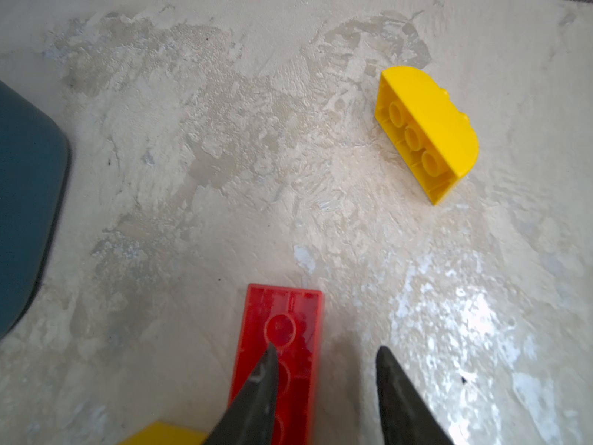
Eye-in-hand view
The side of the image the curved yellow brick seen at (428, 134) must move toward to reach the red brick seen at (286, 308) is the left.
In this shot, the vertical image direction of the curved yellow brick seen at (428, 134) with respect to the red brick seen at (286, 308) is up.
